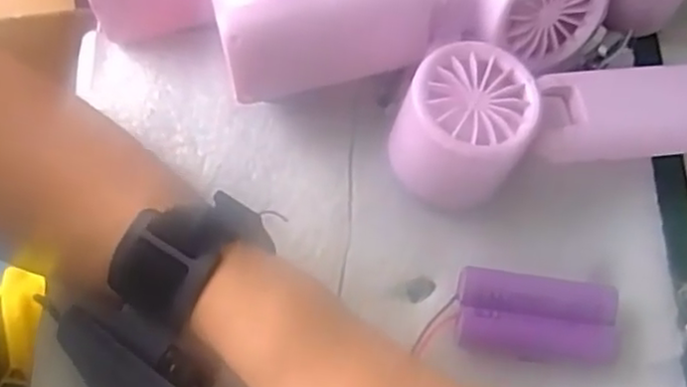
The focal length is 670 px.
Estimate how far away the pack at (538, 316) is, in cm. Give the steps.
Opposite edges: (458, 309), (616, 329)
Physical size ≈ 6.9 cm
Size in the image = √((616 - 458)² + (329 - 309)²) = 159 px
Distance from the camera = focal length · physical size / size in the image = 670 · 6.9 / 159 = 29.1 cm
